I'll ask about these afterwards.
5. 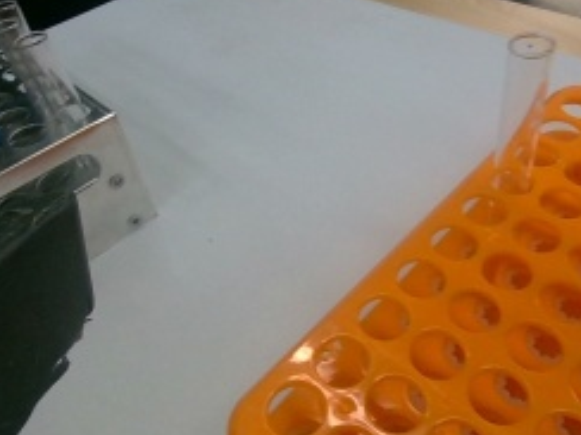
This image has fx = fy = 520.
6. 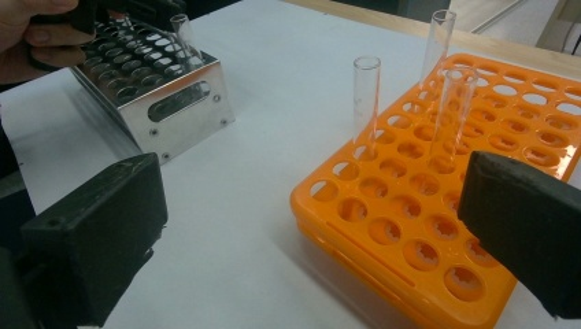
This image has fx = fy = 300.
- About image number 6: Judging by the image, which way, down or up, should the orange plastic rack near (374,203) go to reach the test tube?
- Up
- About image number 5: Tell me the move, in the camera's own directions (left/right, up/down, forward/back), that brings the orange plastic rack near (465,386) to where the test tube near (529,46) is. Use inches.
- Right: 1 inch / up: 4 inches / forward: 1 inch
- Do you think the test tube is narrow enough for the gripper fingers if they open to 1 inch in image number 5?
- Yes
